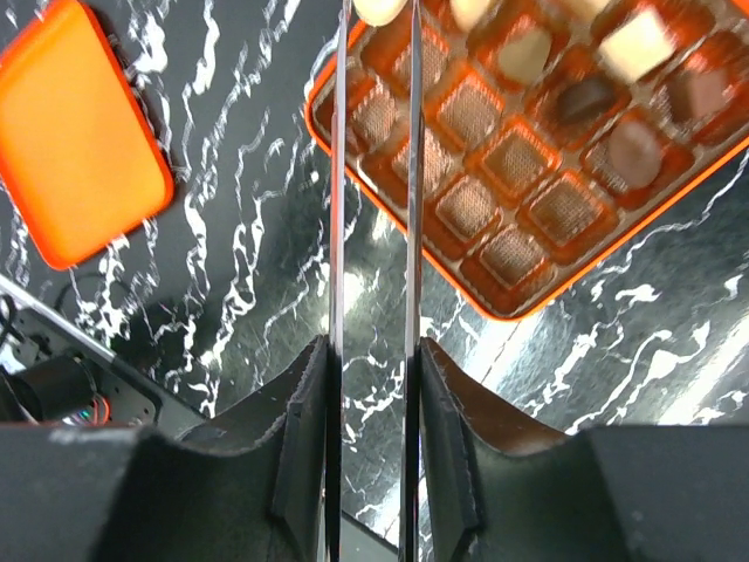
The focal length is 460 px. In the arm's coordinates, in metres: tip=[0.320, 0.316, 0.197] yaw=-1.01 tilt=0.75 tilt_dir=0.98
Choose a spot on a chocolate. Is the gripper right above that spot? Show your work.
Chocolate: at (636, 158)
Going straight down, the gripper lands at: (453, 279)
Offset right in the picture ≈ 0.093 m
Offset up in the picture ≈ 0.067 m
Picture right, in the arm's axes = (cos(yaw), sin(yaw)) = (cos(-1.01), sin(-1.01)) = (0.532, -0.847)
Picture up, in the arm's axes = (-sin(yaw), cos(yaw)) = (0.847, 0.532)
Move = offset right × picture right + offset up × picture up = 0.093 × (0.532, -0.847) + 0.067 × (0.847, 0.532) = (0.106, -0.043) m
New position = tip + move = (0.320, 0.316) + (0.106, -0.043) = (0.426, 0.273) m
Distance to move = √(0.106² + (-0.043)²) = 0.114 m
Lined up (within 0.02 m)? 0.114 ≥ 0.02, so no
